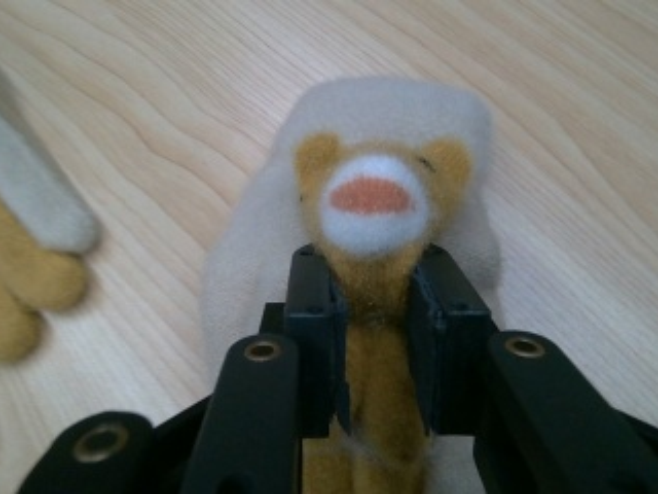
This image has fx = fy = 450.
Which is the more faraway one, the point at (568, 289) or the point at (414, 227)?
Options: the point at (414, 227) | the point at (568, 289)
the point at (568, 289)
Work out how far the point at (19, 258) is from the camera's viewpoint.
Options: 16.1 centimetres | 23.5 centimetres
16.1 centimetres
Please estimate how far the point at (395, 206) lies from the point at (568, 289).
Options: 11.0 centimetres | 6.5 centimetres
11.0 centimetres
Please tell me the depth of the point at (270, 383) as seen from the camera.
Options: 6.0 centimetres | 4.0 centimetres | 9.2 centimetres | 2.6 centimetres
6.0 centimetres
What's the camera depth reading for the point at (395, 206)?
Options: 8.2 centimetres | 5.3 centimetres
8.2 centimetres
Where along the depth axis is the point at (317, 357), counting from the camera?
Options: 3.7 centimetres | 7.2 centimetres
7.2 centimetres
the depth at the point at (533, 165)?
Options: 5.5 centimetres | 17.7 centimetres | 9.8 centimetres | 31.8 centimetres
17.7 centimetres
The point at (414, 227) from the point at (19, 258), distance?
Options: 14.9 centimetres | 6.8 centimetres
14.9 centimetres
